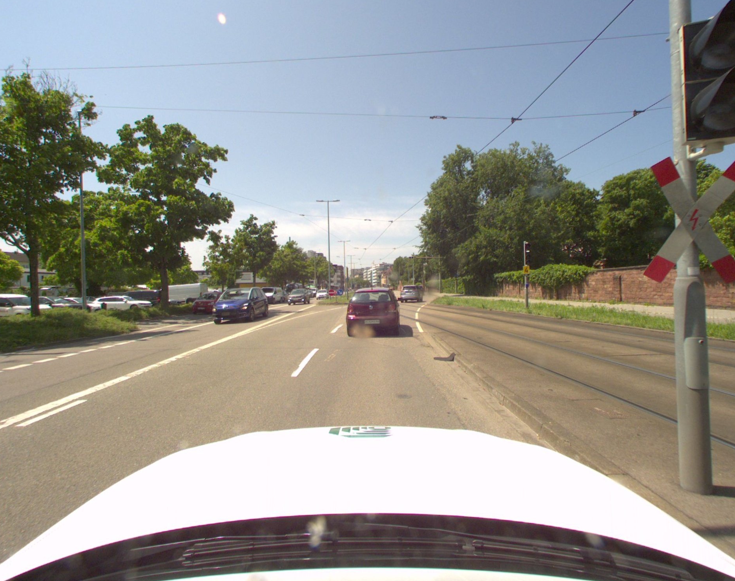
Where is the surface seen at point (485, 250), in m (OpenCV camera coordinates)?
(12.39, -4.20, 40.75)

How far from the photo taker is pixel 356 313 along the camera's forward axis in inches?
436

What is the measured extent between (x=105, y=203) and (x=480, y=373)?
23.2m

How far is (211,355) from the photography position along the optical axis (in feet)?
29.1

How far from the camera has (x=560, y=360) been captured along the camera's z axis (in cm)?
704

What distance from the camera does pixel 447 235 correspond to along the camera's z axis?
4838 cm

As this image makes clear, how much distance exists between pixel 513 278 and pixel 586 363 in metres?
30.2

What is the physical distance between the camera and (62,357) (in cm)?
917

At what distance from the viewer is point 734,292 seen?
50.2ft

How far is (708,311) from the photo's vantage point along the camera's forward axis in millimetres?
15032

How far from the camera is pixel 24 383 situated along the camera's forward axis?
646 centimetres

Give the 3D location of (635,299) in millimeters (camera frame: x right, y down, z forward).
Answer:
(14208, 441, 20778)

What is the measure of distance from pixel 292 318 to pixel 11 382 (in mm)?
12798

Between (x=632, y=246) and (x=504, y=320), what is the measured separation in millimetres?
66758

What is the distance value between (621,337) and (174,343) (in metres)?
12.2

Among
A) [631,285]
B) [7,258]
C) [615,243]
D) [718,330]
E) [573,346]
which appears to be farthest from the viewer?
[615,243]

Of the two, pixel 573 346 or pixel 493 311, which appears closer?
pixel 573 346

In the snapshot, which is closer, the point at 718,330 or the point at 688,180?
the point at 718,330

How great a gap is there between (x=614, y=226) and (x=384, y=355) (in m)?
77.5

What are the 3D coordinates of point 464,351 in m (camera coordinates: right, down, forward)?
(2.01, 1.27, 8.10)

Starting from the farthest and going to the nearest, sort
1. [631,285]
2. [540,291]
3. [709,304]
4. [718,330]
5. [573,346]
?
[540,291], [631,285], [709,304], [718,330], [573,346]

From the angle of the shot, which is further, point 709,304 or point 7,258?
point 7,258

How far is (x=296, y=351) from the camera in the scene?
360 inches
